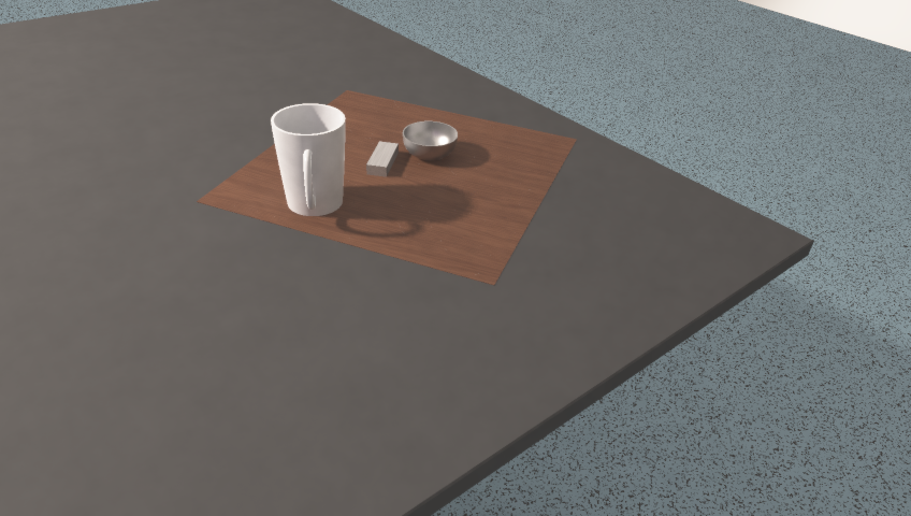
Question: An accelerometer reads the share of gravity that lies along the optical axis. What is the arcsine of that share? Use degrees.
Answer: ~37 degrees

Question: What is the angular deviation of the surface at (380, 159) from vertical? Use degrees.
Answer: ~90 degrees

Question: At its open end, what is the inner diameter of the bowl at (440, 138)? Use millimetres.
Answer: ~85 mm

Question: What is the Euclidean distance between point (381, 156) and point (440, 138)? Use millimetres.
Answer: ~120 mm

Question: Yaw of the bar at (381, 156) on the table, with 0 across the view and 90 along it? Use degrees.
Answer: ~81 degrees

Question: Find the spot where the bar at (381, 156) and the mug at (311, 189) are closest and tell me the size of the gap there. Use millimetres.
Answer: ~65 mm

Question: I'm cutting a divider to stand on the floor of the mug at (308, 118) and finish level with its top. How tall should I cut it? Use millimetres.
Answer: ~124 mm

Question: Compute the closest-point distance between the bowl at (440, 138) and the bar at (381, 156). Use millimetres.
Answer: ~10 mm

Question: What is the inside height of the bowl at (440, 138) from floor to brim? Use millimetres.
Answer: ~37 mm

